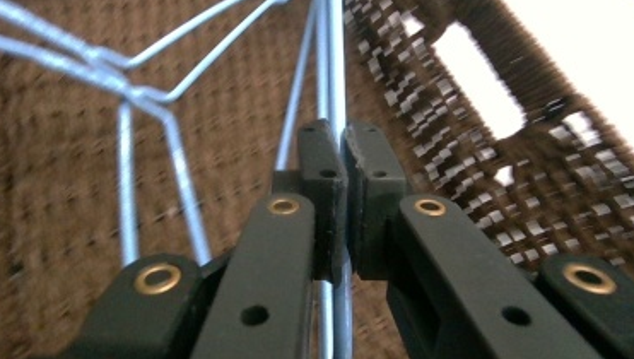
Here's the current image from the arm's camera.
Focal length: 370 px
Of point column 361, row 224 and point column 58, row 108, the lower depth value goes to point column 361, row 224.
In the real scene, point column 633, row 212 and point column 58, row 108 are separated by 29.9 centimetres, point to point.
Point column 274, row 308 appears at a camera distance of 5.1 centimetres.
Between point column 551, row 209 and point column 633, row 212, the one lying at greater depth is point column 551, row 209.
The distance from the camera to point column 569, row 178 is 19.2 centimetres.
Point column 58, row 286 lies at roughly 16.9 centimetres from the camera.
